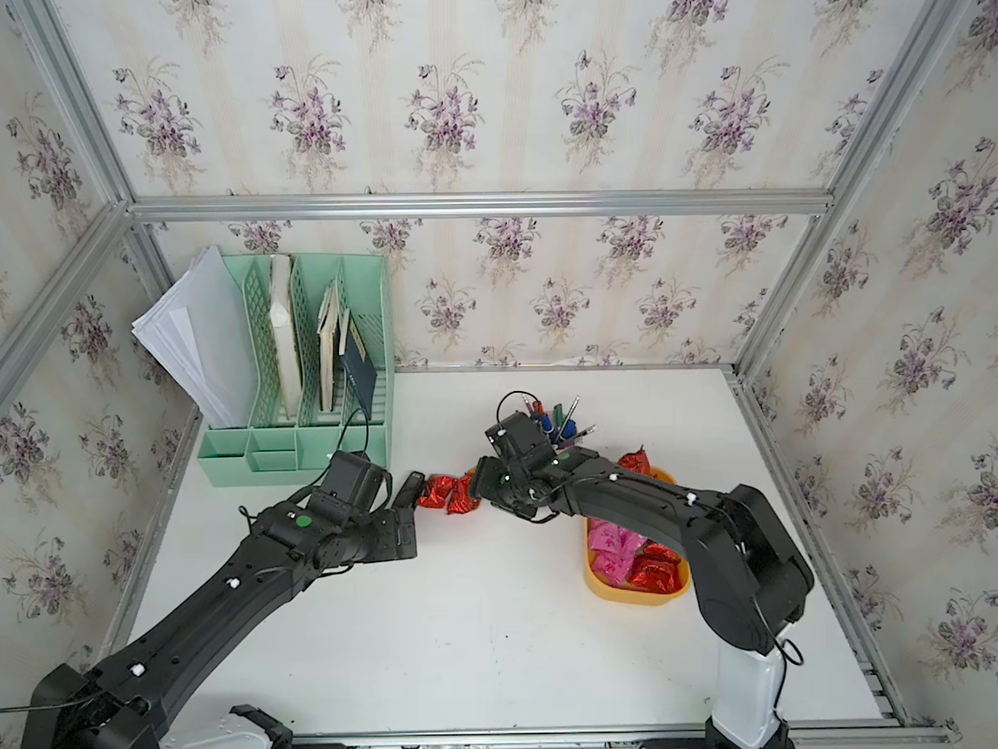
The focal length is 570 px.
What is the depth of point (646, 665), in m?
0.85
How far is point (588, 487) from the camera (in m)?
0.65
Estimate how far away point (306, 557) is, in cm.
54.5
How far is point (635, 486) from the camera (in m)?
0.61
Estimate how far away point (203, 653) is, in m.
0.46
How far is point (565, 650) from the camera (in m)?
0.85
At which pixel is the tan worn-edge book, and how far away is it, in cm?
(326, 328), 100.4 cm
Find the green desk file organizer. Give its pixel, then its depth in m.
(319, 334), 0.999 m
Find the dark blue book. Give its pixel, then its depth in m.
(357, 360), 1.127 m
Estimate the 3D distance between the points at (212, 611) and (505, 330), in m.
0.87
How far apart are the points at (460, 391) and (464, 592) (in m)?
0.45
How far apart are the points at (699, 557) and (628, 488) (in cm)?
12.0
